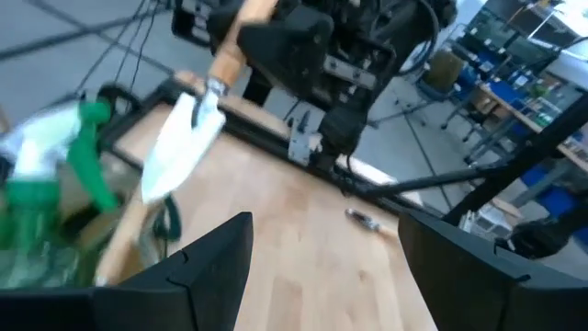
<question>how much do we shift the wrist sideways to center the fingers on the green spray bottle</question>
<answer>Left 18.7 centimetres</answer>
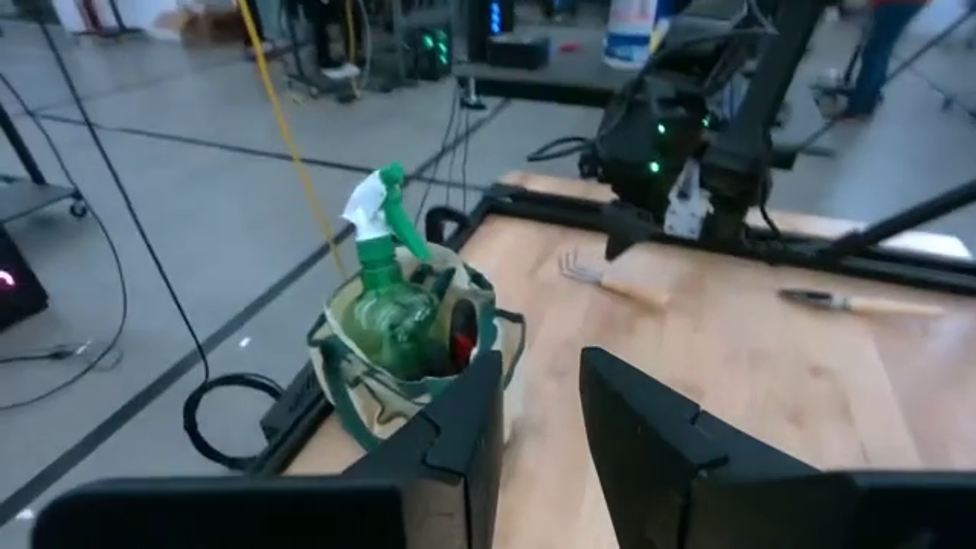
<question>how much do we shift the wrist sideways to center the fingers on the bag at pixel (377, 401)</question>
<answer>Left 9.7 centimetres</answer>
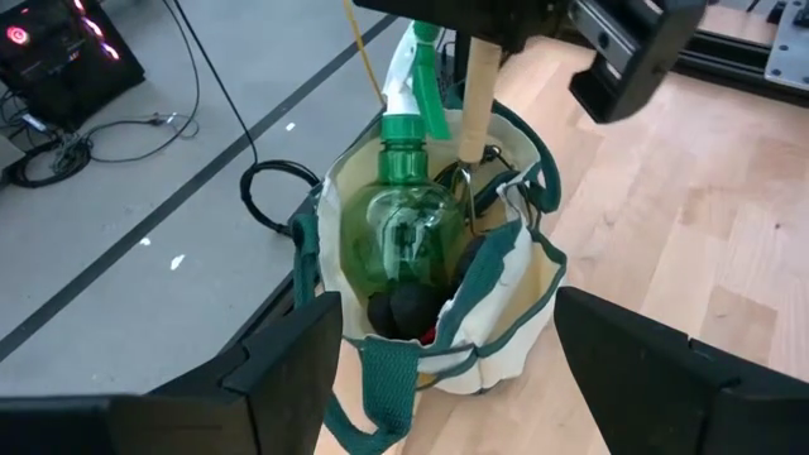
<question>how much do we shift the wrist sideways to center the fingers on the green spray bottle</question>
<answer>Left 1.3 centimetres</answer>
